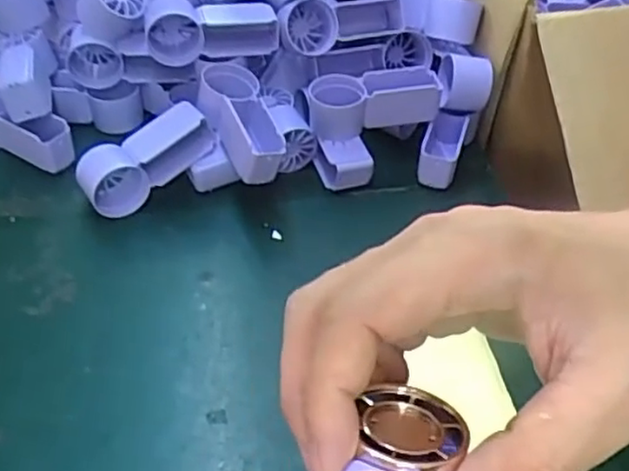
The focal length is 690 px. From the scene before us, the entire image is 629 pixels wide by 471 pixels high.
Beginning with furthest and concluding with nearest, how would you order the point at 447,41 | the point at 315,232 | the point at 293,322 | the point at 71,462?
the point at 447,41 → the point at 315,232 → the point at 71,462 → the point at 293,322

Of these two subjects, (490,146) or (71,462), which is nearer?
(71,462)

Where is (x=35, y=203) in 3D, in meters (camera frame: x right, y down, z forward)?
(-0.191, -0.022, 0.470)

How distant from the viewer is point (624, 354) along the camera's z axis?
0.612 ft

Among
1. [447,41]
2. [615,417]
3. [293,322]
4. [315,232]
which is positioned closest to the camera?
[615,417]

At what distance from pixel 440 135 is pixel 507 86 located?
0.199 ft

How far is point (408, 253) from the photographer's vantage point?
0.617ft

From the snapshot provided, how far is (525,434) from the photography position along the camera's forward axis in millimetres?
183

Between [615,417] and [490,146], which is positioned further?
[490,146]

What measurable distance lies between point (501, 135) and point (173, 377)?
0.302m

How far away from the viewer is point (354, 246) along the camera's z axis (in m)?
0.465

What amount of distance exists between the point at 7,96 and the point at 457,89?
312 mm

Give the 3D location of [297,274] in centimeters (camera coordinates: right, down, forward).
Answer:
(-1.1, 2.5, 43.7)

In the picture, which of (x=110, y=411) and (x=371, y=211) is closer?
(x=110, y=411)

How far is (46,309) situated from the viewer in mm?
406

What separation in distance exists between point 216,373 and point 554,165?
0.310 meters

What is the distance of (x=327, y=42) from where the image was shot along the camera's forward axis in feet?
1.673

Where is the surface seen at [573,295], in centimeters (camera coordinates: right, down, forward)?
(7.3, 1.7, 19.1)

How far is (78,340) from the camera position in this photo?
389mm

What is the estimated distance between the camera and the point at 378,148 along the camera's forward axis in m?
0.536

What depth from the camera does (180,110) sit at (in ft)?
1.526

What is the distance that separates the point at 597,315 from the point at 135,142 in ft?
1.137

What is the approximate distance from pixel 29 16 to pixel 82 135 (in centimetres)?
9.3
